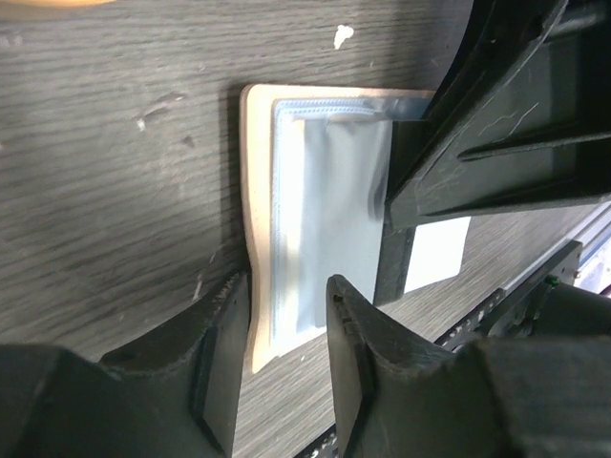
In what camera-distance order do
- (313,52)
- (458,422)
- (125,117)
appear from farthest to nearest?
(313,52)
(125,117)
(458,422)

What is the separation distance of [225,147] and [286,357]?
9.8 centimetres

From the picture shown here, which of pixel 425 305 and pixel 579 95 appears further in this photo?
pixel 425 305

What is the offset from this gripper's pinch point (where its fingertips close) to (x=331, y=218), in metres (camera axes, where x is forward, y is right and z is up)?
(0.015, 0.018, 0.023)

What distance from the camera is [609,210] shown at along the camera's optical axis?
20.02 inches

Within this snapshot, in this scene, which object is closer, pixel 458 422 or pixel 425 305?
pixel 458 422

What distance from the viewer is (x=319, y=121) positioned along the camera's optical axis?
147 millimetres

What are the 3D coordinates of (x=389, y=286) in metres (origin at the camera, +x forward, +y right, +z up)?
(0.197, 0.040, -0.027)

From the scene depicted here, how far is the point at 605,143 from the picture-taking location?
0.474 feet

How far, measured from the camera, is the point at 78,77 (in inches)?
3.90

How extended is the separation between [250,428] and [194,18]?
16.0cm

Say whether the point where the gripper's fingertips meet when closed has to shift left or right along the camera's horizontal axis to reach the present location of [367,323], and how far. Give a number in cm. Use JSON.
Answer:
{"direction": "right", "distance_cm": 2.1}

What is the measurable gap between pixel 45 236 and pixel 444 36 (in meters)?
0.18

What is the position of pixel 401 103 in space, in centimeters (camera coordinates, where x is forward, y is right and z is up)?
(17.8, 4.1, 5.4)

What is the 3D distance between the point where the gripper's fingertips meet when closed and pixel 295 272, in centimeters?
1.2

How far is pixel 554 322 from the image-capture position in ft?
1.16

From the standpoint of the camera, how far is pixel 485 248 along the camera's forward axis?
11.58 inches

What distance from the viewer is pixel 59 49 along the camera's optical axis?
9.5 cm

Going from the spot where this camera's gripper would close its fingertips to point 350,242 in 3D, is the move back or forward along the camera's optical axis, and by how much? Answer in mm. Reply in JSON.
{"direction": "forward", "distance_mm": 24}

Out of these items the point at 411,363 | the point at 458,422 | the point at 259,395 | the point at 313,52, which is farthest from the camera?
the point at 259,395

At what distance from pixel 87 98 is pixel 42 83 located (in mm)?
10

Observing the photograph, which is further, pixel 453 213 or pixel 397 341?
pixel 453 213

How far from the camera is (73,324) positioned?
115 millimetres

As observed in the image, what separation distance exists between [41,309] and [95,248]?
0.83 inches

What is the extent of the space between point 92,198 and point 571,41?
16.0 centimetres

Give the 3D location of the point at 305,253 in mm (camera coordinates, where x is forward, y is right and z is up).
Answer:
(161, 0, -9)

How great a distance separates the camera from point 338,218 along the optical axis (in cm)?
16.5
